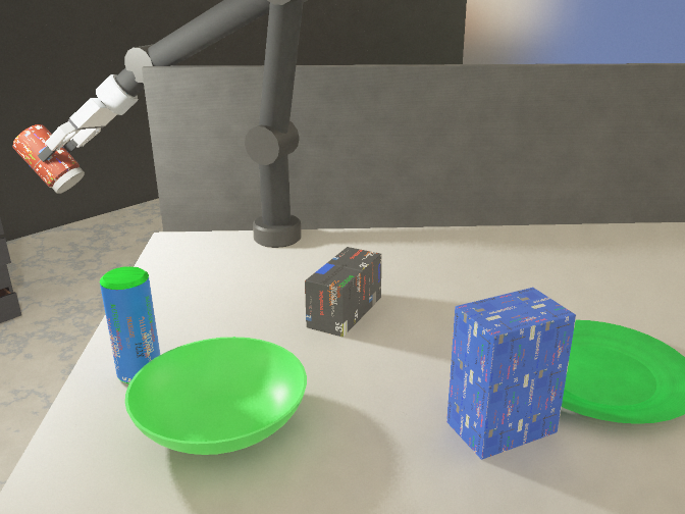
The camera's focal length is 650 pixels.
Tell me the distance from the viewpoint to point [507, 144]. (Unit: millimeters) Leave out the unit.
1275
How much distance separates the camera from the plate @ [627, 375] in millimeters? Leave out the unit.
779
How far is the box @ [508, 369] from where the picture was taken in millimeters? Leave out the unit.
621
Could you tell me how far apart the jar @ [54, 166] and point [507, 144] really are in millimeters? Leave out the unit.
893
